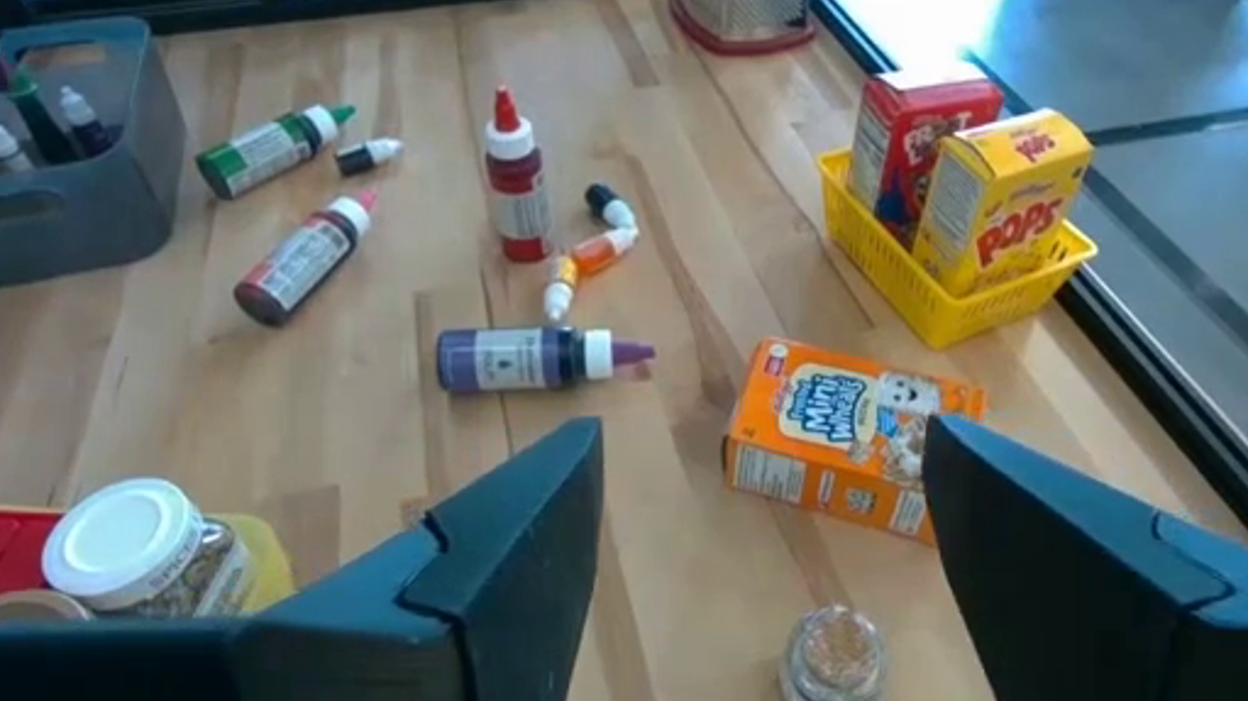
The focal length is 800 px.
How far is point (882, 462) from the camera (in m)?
0.38
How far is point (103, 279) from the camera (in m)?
0.51
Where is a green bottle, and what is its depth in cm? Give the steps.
Position in the image: (247, 159)
Edges: (205, 180), (352, 107)
Apparent size = sqrt((352 - 205)^2 + (180 - 107)^2) = 164 px
Real size ≈ 12.1 cm
Distance = focal length * real size / apparent size = 800 * 12.1 / 164 = 59.0 cm
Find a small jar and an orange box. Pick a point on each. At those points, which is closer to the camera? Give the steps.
Small jar: pixel (834, 660), depth ≈ 30.2 cm
Orange box: pixel (821, 450), depth ≈ 38.5 cm
Compare the depths: 30.2 < 38.5
Closer: small jar
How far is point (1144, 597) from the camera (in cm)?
6.2
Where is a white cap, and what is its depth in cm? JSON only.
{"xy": [120, 543], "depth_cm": 27.1}
